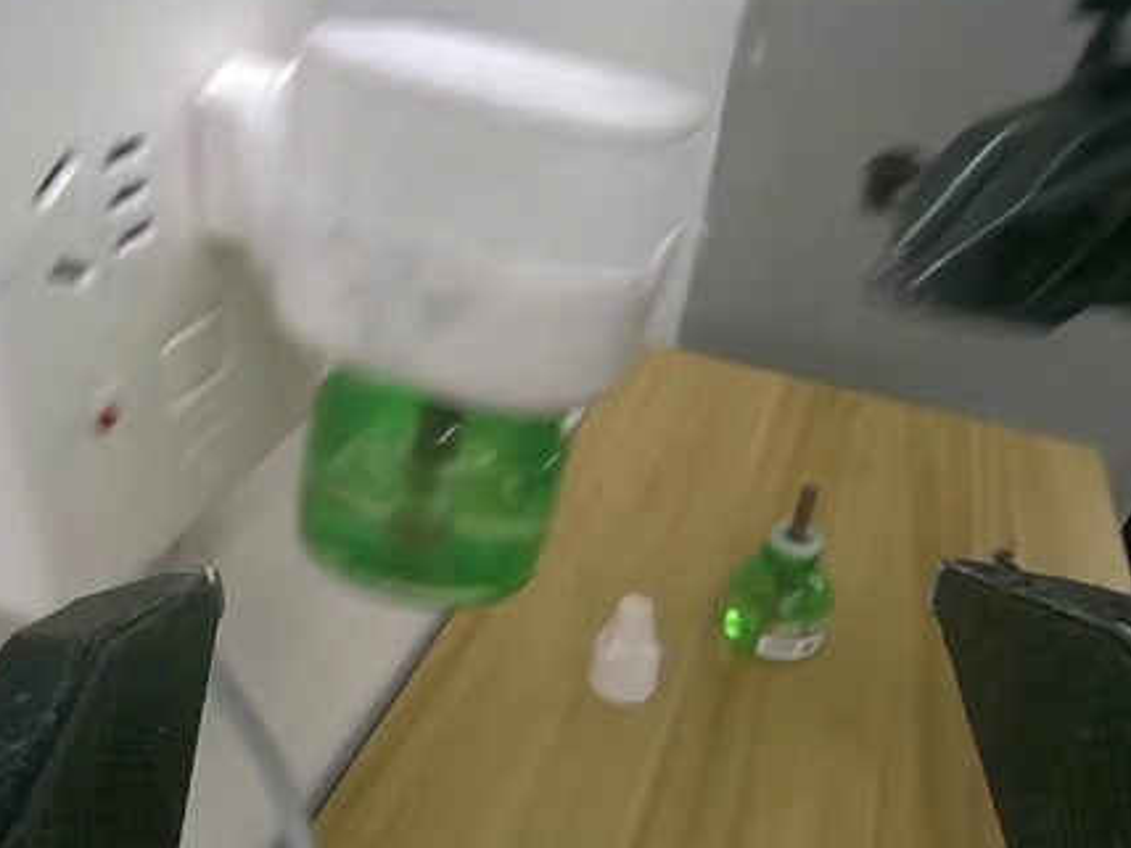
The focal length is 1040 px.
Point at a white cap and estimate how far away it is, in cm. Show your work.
Pixel: (630, 651)
Edge pixels: (624, 598), (624, 704)
Size in pixels = 704 - 598 = 106 px
Physical size ≈ 4.3 cm
Depth = focal length × physical size / size in pixels = 1040 × 4.3 / 106 = 42.2 cm
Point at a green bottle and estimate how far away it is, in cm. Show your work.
Pixel: (775, 616)
Edge pixels: (735, 573), (823, 573)
Size in pixels = 823 - 735 = 88 px
Physical size ≈ 3.5 cm
Depth = focal length × physical size / size in pixels = 1040 × 3.5 / 88 = 41.4 cm
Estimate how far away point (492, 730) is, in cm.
38.9
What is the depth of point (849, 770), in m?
0.384
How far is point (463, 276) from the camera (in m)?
0.137
